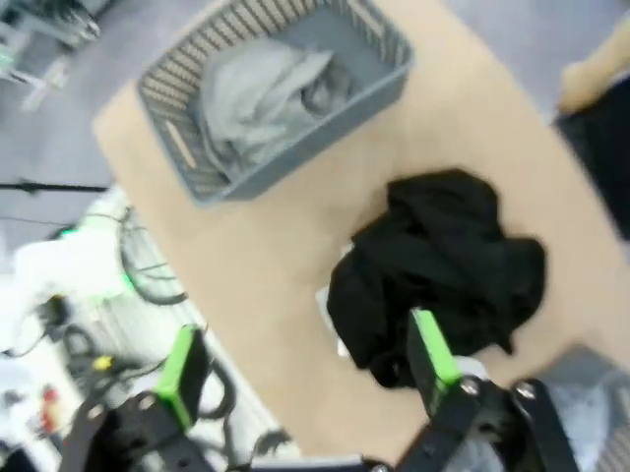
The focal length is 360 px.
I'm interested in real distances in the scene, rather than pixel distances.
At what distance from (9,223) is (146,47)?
5.296 ft

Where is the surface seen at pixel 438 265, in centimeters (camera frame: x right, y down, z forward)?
(12.6, 1.9, 35.5)

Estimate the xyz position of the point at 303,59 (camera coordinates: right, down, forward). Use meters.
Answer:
(-0.015, -0.241, 0.417)

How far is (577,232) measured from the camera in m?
0.407

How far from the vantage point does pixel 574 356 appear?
1.309ft

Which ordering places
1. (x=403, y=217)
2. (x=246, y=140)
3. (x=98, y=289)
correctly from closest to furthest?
(x=403, y=217)
(x=246, y=140)
(x=98, y=289)

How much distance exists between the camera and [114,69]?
1.551m

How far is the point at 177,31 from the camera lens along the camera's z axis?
1.451 meters

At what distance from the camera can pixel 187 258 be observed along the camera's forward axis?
0.544 m

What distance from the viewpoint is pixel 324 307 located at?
48.5cm

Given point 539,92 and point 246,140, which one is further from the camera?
point 539,92

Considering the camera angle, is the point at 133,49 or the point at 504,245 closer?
the point at 504,245

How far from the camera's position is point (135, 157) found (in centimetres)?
55.5

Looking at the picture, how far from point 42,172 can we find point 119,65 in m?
0.843

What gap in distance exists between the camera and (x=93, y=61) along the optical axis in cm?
158.4

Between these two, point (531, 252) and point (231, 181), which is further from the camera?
point (231, 181)

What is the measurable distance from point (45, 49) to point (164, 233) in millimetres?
2370

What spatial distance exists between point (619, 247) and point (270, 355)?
21.94 inches

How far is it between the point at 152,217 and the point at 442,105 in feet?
1.575

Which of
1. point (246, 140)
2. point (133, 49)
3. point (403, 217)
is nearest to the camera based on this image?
point (403, 217)

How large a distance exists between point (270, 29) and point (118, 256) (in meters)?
0.567

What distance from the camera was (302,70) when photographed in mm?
404

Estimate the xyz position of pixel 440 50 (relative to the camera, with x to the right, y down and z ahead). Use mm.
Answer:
(176, -278, 433)
